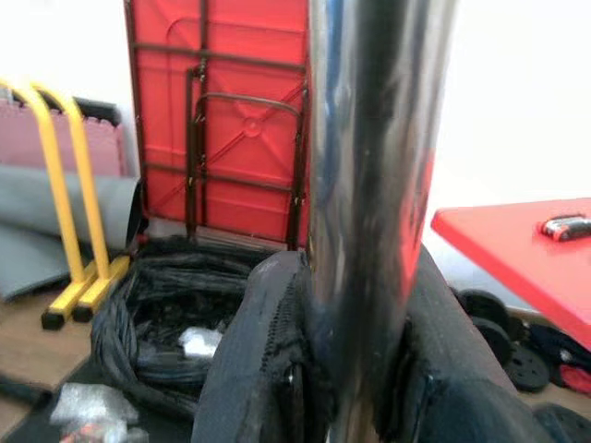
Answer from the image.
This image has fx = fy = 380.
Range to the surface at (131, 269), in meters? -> Around 1.077 meters.
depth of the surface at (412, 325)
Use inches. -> Around 2.5 inches.
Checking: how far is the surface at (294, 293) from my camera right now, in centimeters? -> Around 6.9 centimeters.
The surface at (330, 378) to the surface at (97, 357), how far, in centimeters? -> Around 103.6 centimeters.
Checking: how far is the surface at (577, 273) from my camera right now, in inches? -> Around 19.2 inches.
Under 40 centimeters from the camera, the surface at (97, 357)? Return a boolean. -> False
